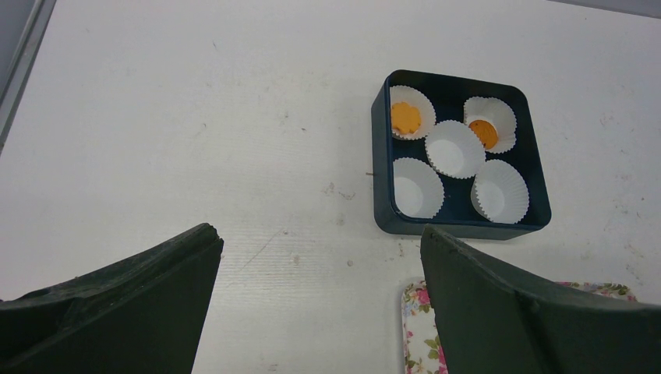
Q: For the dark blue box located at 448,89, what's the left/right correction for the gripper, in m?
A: Right by 0.155 m
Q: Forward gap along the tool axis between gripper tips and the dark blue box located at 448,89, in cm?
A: 29.2 cm
